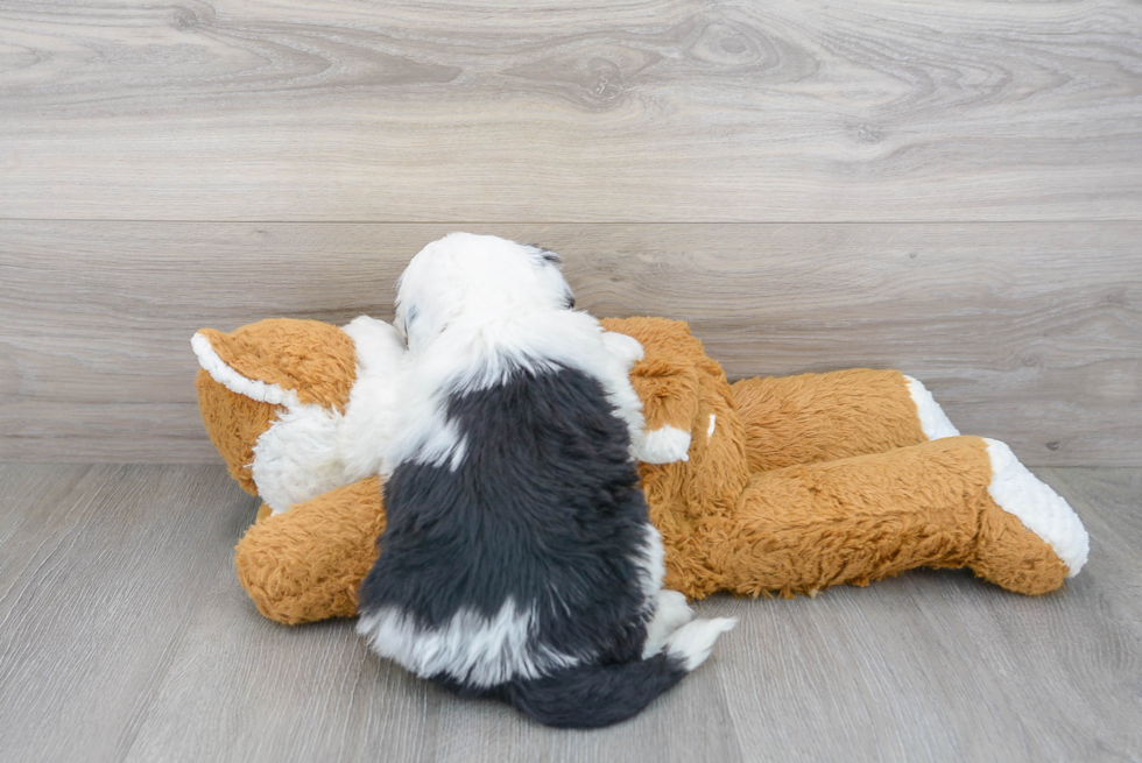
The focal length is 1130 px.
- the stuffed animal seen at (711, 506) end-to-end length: 62.0 cm
